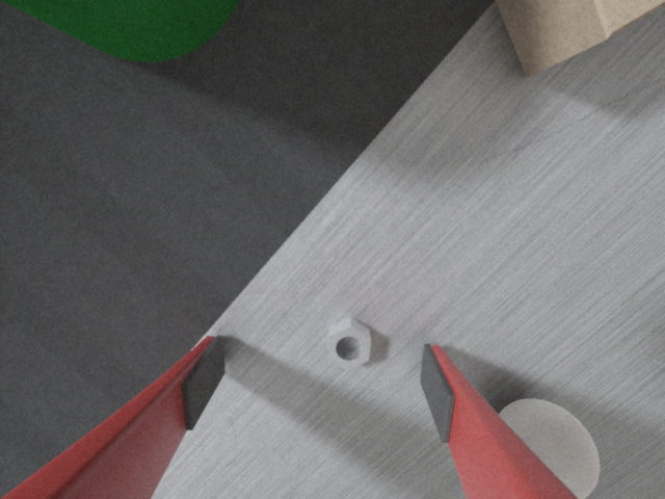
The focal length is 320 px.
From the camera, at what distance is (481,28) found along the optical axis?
4.09 inches

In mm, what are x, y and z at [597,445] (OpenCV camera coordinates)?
(117, 86, 141)

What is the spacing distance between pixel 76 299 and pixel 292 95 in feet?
0.385

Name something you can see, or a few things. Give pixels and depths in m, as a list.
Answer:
- bulb [556, 442]: 0.109 m
- nut [349, 353]: 0.128 m

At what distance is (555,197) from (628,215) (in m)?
0.028

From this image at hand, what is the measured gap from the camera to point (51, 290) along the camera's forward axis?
0.421ft

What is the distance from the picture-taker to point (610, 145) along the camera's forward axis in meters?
0.112

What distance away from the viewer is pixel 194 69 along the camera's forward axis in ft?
0.355

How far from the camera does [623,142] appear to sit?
4.38 inches

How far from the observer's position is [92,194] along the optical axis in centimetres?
11.9

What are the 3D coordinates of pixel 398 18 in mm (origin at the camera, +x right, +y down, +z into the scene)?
(21, -75, 104)

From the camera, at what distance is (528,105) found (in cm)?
10.9

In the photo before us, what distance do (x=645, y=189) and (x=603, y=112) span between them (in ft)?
0.107

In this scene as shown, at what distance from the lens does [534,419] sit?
0.379 feet
